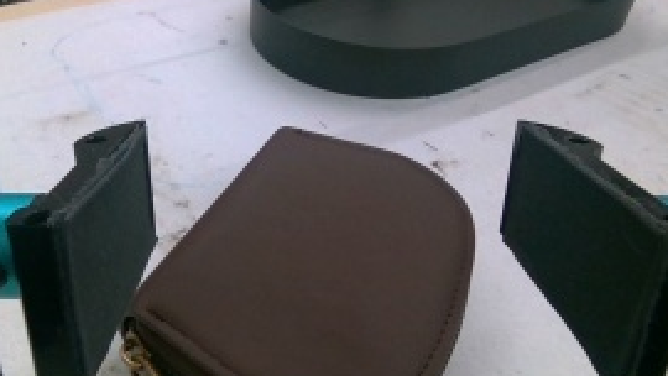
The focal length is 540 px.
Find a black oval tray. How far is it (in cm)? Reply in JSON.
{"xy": [404, 18], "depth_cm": 36.9}
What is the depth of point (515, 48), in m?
0.309
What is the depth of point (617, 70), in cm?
32.6
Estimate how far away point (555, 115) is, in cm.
28.4
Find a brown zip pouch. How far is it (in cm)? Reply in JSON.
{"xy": [295, 320], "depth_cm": 14.5}
